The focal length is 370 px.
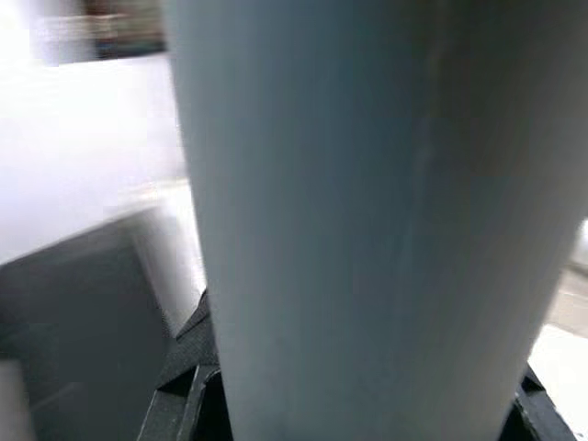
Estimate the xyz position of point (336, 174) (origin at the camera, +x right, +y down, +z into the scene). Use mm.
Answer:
(5, -5, 42)

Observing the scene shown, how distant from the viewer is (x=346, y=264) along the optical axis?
0.046 metres

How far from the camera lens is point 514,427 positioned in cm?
6.4

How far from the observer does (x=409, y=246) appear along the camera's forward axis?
0.146ft

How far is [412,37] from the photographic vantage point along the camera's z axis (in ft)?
0.118

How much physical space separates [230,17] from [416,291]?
39 mm

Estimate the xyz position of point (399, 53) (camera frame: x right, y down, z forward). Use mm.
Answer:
(10, -16, 37)

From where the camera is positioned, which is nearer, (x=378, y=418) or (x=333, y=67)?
(x=333, y=67)

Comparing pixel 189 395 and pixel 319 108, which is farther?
pixel 189 395

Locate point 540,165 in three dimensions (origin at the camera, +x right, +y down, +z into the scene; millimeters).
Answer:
(28, -6, 42)

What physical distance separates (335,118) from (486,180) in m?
0.018

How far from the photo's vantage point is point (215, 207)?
51mm

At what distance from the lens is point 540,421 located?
0.062 meters

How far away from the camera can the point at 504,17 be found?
1.44 inches

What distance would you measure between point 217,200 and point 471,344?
41 mm

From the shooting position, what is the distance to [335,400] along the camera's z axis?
0.058 metres

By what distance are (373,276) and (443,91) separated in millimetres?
23

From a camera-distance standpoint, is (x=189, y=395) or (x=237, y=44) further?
(x=189, y=395)

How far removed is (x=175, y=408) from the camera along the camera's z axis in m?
0.063

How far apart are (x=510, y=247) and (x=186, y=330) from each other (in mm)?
62
